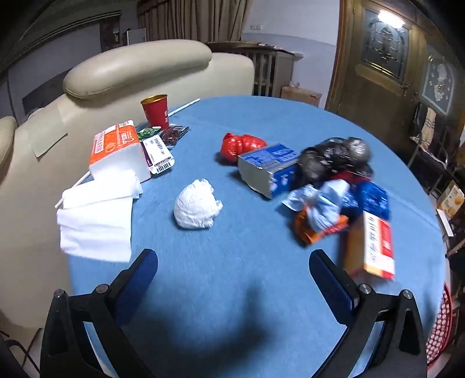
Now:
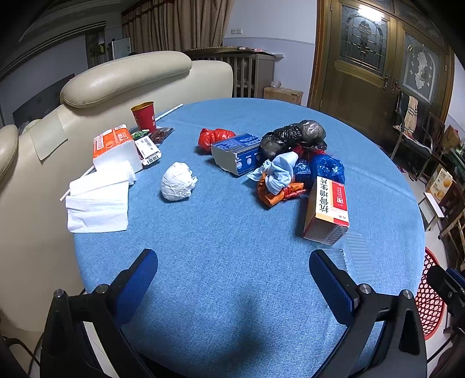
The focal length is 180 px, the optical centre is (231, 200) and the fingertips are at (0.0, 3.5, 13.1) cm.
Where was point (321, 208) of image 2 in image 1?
[370, 256]
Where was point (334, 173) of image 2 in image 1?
[381, 208]
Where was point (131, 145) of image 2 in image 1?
[137, 149]
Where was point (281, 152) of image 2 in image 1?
[327, 177]
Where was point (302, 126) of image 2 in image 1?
[350, 146]
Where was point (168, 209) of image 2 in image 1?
[182, 240]
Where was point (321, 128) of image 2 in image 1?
[368, 149]
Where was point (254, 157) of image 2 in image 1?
[290, 177]
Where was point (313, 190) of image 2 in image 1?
[357, 226]
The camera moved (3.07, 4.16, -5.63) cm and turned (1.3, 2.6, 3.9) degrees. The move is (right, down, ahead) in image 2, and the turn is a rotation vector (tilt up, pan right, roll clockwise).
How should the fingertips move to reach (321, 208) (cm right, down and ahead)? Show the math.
Match in image 1: (370, 256)
Lens distortion: too large to triangulate
Estimated depth ≈ 19.6 cm
Right of the camera ≈ 10.7 cm
Down from the camera ≈ 1.0 cm
From the fingertips = (right, down, depth) − fingertips = (10.7, 1.0, 19.6) − (0.0, 3.5, 13.1) = (10.7, -2.5, 6.5) cm
Between the fingers? no
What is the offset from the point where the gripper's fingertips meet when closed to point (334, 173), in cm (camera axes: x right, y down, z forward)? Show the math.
Match in image 1: (381, 208)
Lens distortion: too large to triangulate
Estimated depth ≈ 23.6 cm
Right of the camera ≈ 15.3 cm
Down from the camera ≈ -4.0 cm
From the fingertips = (right, down, depth) − fingertips = (15.3, -4.0, 23.6) − (0.0, 3.5, 13.1) = (15.3, -7.5, 10.5) cm
Between the fingers? no
